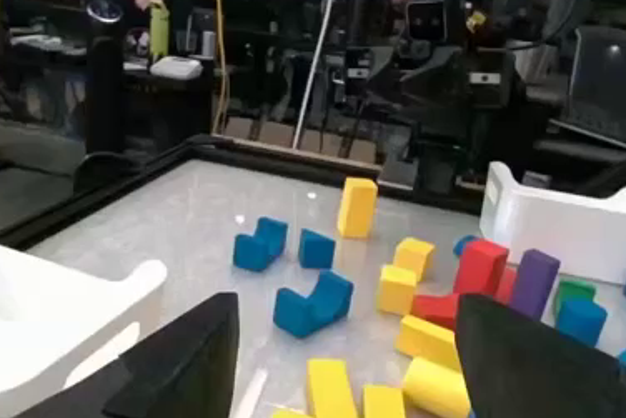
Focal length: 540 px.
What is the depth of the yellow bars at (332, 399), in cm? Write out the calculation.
True size ≈ 2.8 cm
Opposite edges: (309, 404), (353, 396)
Size in pixels = √((353 - 309)² + (404 - 396)²) = 45 px
Depth = focal length × true size / size in pixels = 540 × 2.8 / 45 = 33.6 cm
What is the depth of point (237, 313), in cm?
10.6
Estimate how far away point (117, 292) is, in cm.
33.2
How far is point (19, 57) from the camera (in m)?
2.162
